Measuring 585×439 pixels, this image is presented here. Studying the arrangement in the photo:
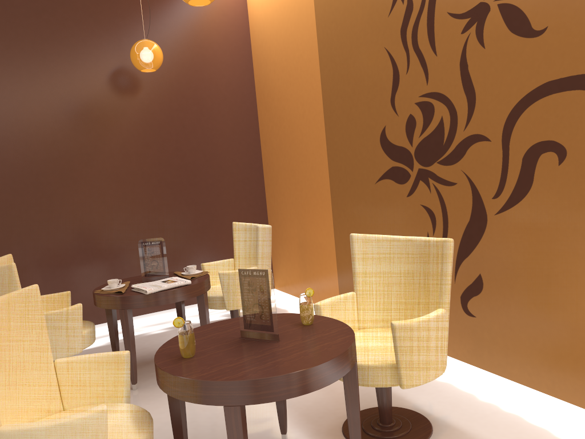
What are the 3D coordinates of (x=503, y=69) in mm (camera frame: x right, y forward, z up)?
(1134, 2722, 806)

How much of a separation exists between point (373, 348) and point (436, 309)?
39 cm

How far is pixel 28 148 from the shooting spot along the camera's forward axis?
473 cm

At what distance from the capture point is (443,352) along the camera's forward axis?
8.09ft

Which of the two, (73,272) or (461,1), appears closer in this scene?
(461,1)

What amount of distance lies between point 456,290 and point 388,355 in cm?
96

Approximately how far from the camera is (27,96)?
471cm

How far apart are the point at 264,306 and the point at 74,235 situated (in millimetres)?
3407

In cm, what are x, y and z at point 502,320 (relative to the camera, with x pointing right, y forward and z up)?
(122, 293, -59)

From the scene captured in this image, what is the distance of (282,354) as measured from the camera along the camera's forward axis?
2.03 meters

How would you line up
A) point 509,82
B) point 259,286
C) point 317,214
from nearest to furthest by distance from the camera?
point 259,286 → point 509,82 → point 317,214

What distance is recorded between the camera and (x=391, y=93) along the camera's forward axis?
3608 millimetres

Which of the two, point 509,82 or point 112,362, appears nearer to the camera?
point 112,362

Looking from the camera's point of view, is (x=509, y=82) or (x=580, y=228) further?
(x=509, y=82)

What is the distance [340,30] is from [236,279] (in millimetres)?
2631

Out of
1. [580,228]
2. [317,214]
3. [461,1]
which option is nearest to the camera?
[580,228]

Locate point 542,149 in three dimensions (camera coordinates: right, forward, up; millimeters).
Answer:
(1267, 2568, 355)

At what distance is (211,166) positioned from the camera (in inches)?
221

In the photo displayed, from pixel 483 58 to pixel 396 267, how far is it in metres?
1.27

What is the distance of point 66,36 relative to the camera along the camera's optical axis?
16.0ft

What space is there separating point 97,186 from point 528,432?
4.26 m

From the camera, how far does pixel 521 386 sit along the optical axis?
300 centimetres

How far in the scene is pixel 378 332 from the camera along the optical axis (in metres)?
2.87
